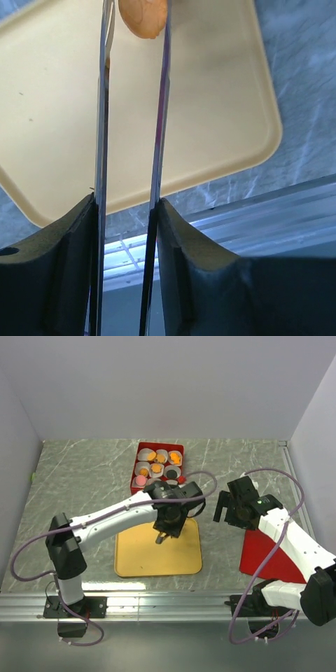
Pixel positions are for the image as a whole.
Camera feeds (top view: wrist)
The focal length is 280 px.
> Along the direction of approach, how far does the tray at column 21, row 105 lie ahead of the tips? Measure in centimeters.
The tray at column 21, row 105: 15 centimeters.
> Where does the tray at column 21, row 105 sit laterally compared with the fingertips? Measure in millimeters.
117 millimeters to the left or so.
